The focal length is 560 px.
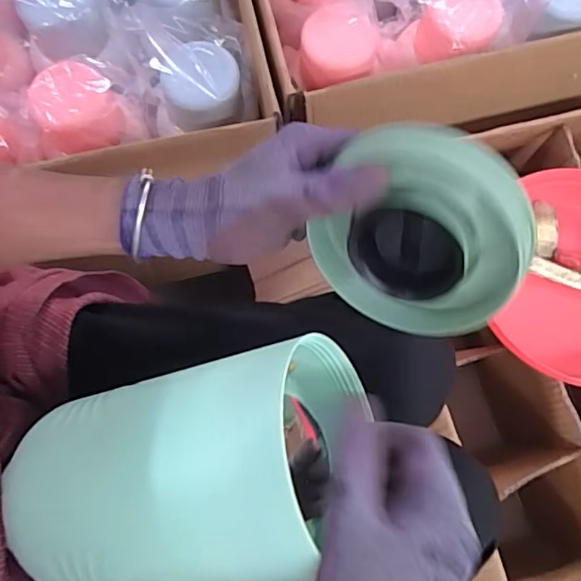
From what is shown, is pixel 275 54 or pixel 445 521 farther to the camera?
pixel 275 54

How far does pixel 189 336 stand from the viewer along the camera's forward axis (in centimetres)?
41.1

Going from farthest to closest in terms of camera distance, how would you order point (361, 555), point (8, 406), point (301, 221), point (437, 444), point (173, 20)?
point (173, 20), point (8, 406), point (301, 221), point (437, 444), point (361, 555)

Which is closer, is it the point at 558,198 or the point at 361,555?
the point at 361,555

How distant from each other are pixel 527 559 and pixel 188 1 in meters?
0.780

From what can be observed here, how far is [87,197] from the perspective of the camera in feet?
1.067

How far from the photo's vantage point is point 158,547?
0.921 ft

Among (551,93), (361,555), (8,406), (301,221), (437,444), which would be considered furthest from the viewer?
(551,93)

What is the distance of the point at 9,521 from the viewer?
1.137ft

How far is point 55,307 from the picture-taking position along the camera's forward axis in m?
0.438

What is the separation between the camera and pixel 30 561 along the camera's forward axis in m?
0.335

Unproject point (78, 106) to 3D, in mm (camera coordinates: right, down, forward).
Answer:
(-220, -191, 579)

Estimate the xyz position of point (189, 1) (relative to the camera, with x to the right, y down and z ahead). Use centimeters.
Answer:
(-11.3, -32.3, 62.4)

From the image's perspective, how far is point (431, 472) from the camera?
0.881 feet

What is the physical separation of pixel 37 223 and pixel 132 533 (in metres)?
0.186

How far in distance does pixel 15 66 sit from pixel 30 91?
100mm

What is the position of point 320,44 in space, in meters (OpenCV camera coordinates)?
(0.032, -0.264, 0.599)

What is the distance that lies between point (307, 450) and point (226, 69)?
435mm

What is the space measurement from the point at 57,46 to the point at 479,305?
598 millimetres

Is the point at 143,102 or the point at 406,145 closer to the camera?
the point at 406,145

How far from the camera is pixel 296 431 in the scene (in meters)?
0.328

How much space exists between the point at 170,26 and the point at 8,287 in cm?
31.5

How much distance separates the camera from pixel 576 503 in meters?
0.555
